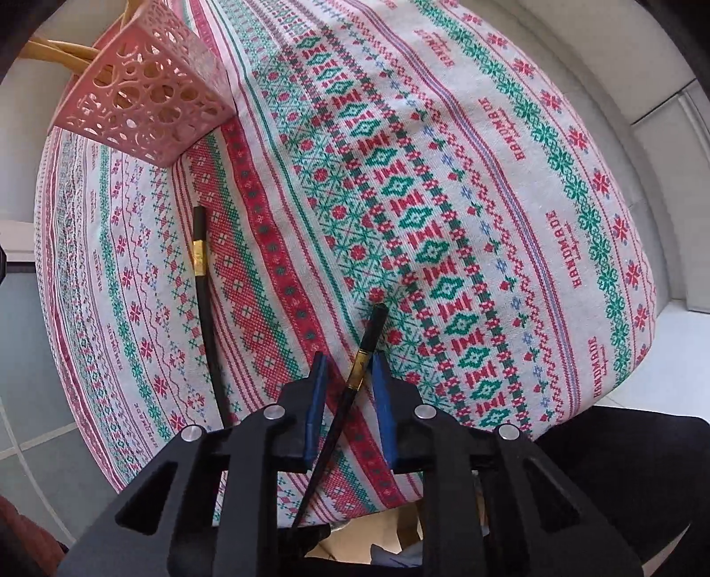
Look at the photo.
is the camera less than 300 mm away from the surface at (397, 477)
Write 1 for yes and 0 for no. 1
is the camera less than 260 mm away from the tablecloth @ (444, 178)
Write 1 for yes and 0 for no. 1
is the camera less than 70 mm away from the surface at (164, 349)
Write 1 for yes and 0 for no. 0
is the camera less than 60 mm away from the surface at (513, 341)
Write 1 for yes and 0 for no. 0
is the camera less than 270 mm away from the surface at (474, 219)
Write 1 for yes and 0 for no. 1
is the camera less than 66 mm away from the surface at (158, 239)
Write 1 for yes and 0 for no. 0
